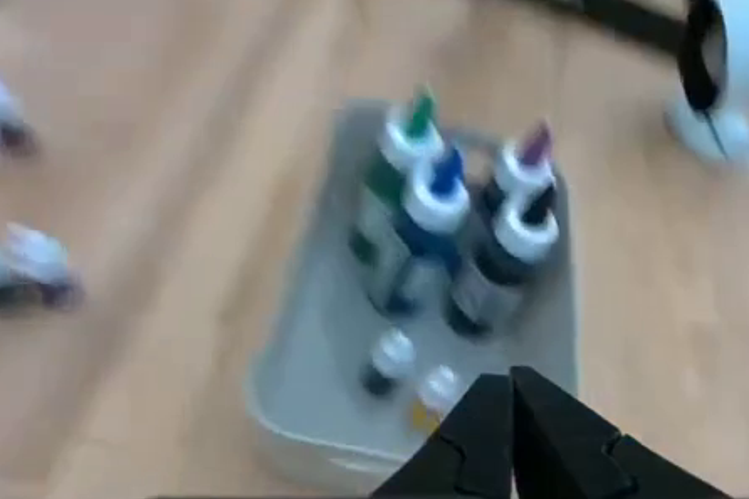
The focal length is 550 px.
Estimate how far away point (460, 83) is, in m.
0.472
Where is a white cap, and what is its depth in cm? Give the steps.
Location: (392, 351)
Edge pixels: (379, 371), (410, 340)
Apparent size = sqrt((410 - 379)**2 + (371 - 340)**2) = 44 px
Physical size ~ 2.3 cm
Distance = focal length * physical size / apparent size = 550 * 2.3 / 44 = 28.8 cm
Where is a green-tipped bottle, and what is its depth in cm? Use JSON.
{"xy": [410, 141], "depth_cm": 26.5}
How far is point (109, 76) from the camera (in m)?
0.355
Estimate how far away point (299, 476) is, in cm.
25.9
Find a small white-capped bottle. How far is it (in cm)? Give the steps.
Location: (440, 390)
Edge pixels: (413, 423), (454, 372)
Apparent size = sqrt((454 - 413)**2 + (423 - 372)**2) = 65 px
Physical size ~ 3.6 cm
Distance = focal length * physical size / apparent size = 550 * 3.6 / 65 = 30.5 cm
